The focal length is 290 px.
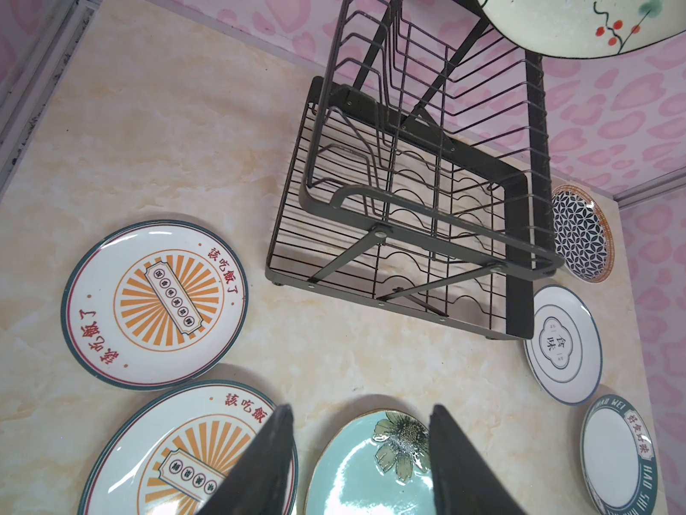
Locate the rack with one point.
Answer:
[403,200]

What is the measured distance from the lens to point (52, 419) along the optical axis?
0.993ft

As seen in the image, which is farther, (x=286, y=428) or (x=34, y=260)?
(x=34, y=260)

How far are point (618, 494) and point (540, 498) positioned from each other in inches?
7.22

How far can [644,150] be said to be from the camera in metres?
0.587

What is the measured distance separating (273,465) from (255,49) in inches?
21.88

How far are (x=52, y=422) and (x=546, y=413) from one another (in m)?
0.678

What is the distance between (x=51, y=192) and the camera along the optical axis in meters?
0.347

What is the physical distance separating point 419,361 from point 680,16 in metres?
0.416

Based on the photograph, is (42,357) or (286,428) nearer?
(286,428)

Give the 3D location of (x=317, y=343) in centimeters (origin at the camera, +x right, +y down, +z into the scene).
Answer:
(-3.3, 11.1, 39.6)

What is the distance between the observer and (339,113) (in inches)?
18.64

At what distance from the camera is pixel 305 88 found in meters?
0.486

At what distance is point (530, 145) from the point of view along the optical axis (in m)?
0.261

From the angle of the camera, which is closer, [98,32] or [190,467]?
[190,467]

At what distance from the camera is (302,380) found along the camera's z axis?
0.380 meters

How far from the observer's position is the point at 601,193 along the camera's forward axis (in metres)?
0.712

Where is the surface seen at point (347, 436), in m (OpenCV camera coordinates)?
(0.007, 0.217, 0.373)
